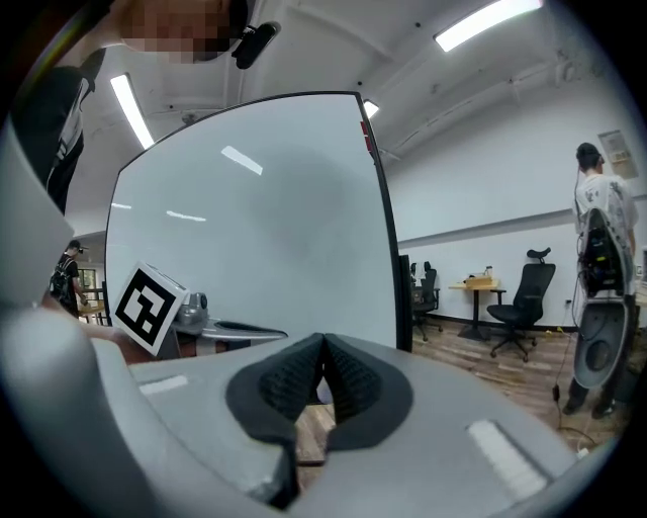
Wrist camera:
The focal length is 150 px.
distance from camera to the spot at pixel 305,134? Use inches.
13.7 in
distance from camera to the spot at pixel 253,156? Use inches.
13.5 in
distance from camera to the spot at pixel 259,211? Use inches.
13.2 in
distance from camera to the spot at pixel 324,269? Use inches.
13.0 in
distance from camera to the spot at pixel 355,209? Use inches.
13.4 in
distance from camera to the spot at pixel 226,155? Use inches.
13.4 in
